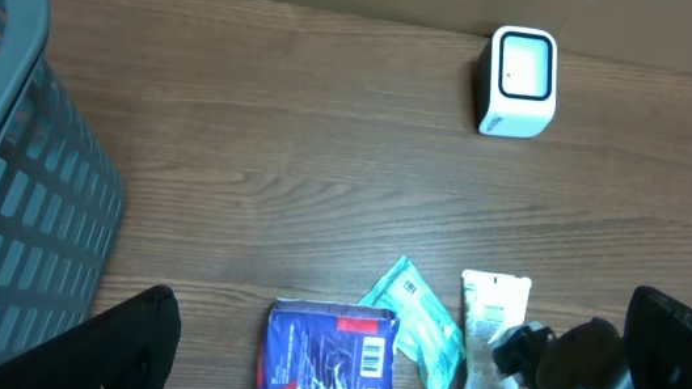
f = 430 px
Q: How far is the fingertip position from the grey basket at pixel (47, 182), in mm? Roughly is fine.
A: about 302mm
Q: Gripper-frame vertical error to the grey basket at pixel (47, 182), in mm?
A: 67mm down
